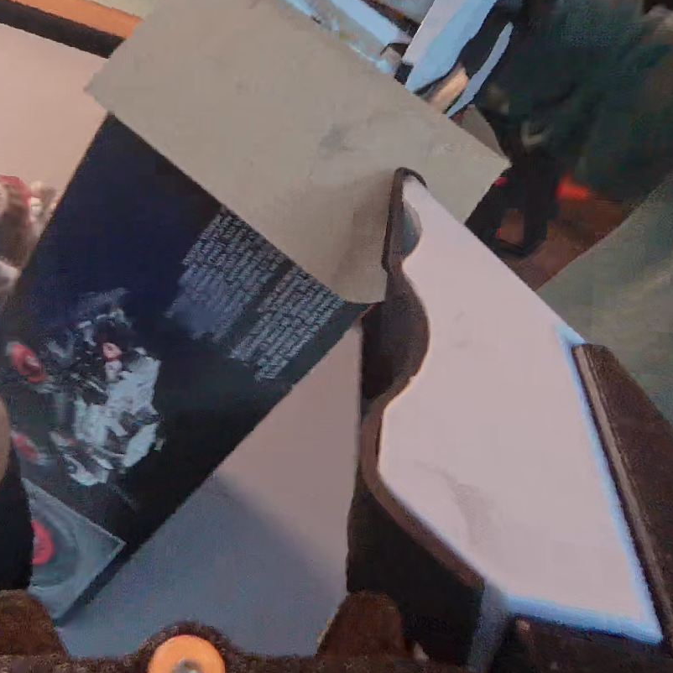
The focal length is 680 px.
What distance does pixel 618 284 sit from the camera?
0.44 m

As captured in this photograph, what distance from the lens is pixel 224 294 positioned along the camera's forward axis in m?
0.19

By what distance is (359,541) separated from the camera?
0.08 metres

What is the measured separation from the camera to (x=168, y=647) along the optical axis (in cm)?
5.8

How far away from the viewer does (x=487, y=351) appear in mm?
97
